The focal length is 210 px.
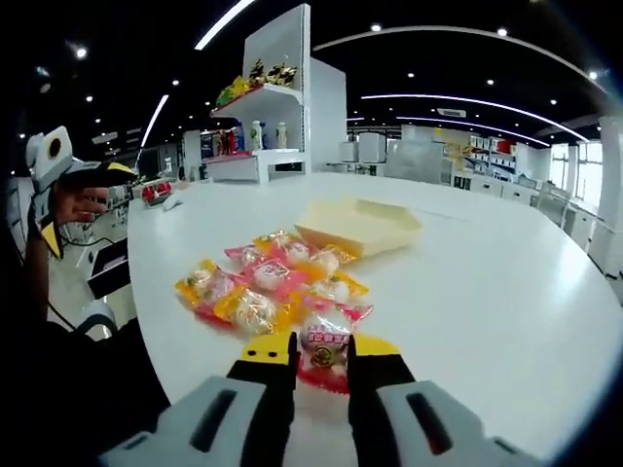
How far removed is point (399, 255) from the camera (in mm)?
278

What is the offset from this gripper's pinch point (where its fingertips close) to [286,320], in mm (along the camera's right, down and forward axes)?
(-39, 15, 29)

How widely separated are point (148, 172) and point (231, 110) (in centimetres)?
569.6

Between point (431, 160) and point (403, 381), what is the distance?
1571 mm

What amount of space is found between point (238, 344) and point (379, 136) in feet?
8.689

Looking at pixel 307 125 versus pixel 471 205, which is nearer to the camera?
pixel 471 205

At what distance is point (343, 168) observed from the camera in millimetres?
2827

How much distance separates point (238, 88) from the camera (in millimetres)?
963

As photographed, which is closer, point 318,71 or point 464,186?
point 464,186

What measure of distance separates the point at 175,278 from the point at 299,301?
0.187 m

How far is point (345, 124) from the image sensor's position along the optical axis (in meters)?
3.275

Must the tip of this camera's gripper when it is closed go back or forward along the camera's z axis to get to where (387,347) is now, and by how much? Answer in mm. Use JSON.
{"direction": "back", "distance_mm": 41}

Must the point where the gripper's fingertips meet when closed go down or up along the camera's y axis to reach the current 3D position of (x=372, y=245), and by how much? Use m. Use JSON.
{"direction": "up", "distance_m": 0.042}

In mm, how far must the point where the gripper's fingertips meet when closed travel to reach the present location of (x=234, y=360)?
89

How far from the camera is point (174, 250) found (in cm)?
30.6

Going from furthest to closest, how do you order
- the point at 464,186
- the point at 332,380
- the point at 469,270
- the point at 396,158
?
the point at 464,186, the point at 396,158, the point at 469,270, the point at 332,380

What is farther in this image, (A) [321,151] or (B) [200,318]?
(A) [321,151]

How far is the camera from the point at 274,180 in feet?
3.446

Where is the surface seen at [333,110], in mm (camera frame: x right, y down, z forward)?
(212, -2057, 2944)

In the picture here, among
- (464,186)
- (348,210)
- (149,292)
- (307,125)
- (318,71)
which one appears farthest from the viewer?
(318,71)

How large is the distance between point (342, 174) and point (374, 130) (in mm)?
4847

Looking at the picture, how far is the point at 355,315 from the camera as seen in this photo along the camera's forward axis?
11.9 cm

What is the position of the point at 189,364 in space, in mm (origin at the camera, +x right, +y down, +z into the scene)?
(-105, 104, 115)

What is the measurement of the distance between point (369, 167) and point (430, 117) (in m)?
4.269

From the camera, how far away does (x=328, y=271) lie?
223 millimetres

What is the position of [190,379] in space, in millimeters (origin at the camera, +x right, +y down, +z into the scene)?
(-98, 109, 102)

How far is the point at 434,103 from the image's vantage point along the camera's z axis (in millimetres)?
4174
